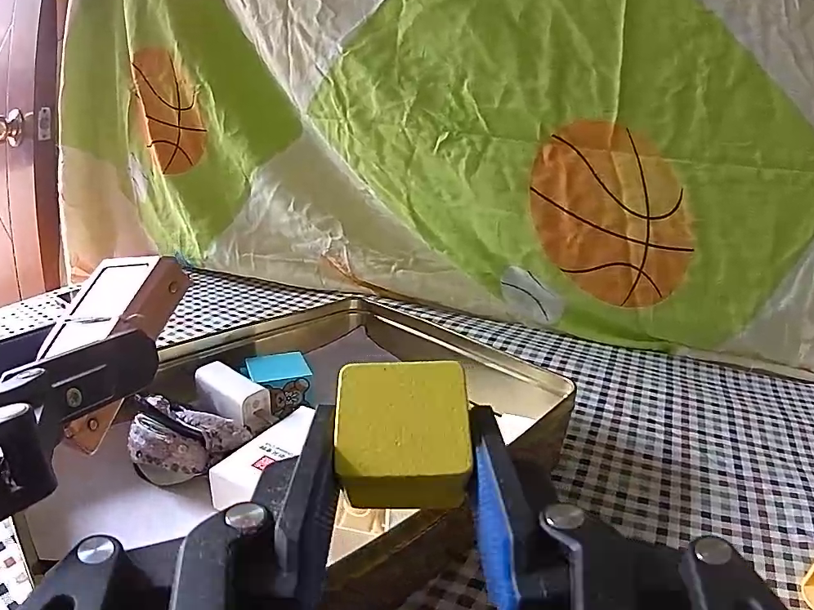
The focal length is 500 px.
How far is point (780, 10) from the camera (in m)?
0.290
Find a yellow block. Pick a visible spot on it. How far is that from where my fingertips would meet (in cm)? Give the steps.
Where the fingertips would meet: at (404, 428), depth ~ 12.9 cm
Yellow block: at (400, 415), depth ~ 10.6 cm
Ahead = object depth - fingertip depth = 10.6 - 12.9 = -2.3 cm
Right of the fingertips ~ -0.1 cm
Down from the fingertips ~ -0.9 cm
Total distance = sqrt(ahead**2 + right**2 + down**2) = sqrt((-2.3)**2 + (-0.1)**2 + (-0.9)**2) = 2.5 cm
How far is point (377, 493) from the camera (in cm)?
10.2
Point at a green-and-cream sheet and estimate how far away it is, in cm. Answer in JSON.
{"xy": [628, 35], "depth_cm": 35.3}
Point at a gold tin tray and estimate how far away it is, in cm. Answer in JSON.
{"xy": [368, 581], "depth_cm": 16.0}
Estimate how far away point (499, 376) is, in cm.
31.8
